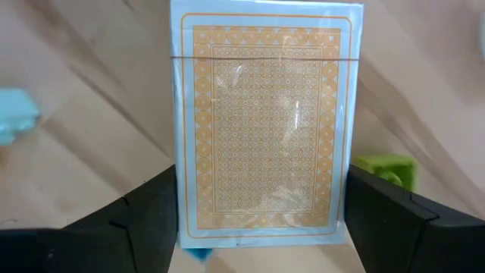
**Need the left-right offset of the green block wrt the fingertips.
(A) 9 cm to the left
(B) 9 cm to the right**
(B)

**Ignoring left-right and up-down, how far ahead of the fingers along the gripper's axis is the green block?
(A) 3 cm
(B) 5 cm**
(B)

